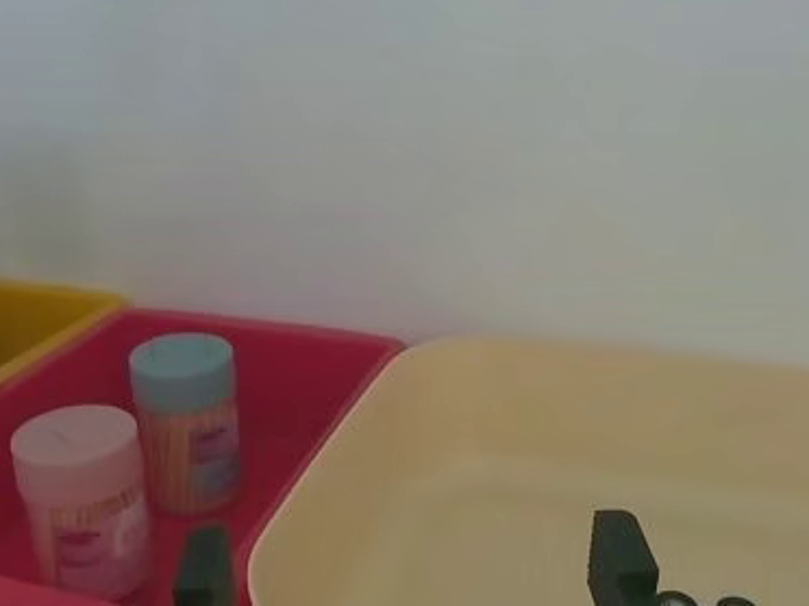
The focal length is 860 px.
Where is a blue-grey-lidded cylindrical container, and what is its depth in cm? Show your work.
Location: (183, 372)
Edges: (177, 335), (202, 512)
Size in the image = √((202 - 177)² + (512 - 335)²) = 179 px
Real size ≈ 8.8 cm
Distance = focal length · real size / size in the image = 860 · 8.8 / 179 = 42.3 cm
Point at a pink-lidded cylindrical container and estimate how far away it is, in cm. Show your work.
Location: (77, 455)
Edges: (28, 513), (144, 494)
Size in the image = √((144 - 28)² + (513 - 494)²) = 118 px
Real size ≈ 4.4 cm
Distance = focal length · real size / size in the image = 860 · 4.4 / 118 = 32.1 cm
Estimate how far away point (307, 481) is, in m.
0.322
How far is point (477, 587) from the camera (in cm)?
38.0
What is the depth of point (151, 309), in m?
0.506
